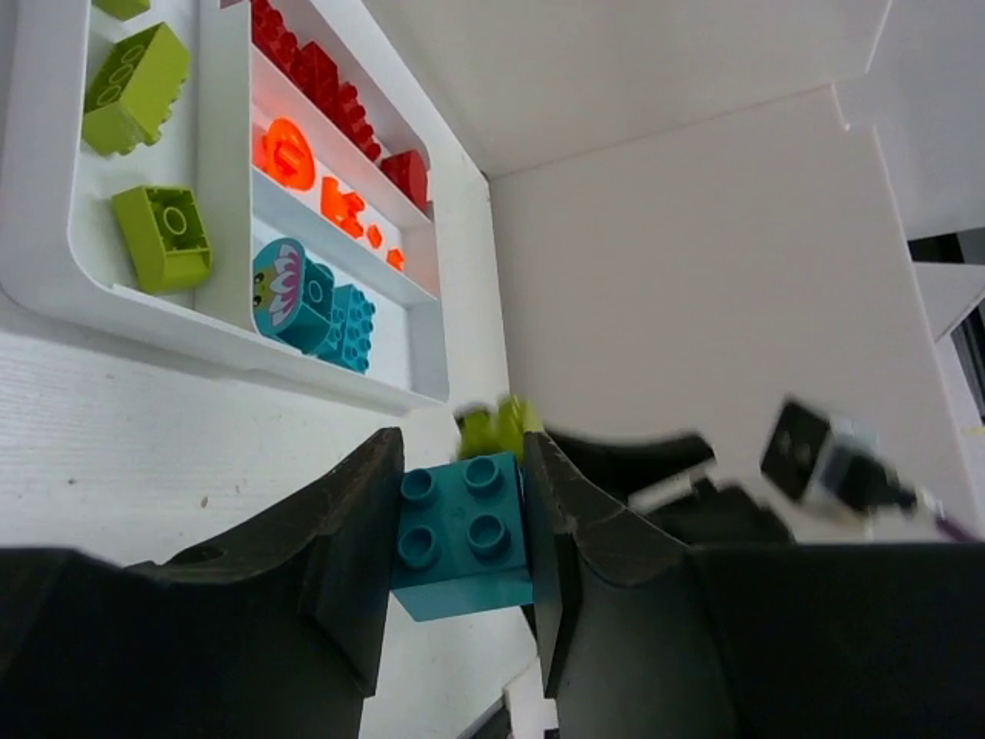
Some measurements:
<question>Give me the range from the camera to the teal brick at (462, 539).</question>
<answer>13.3 centimetres.</answer>
<question>Can you estimate how wide the teal brick at (462, 539) actually is?</question>
<answer>2.8 centimetres.</answer>
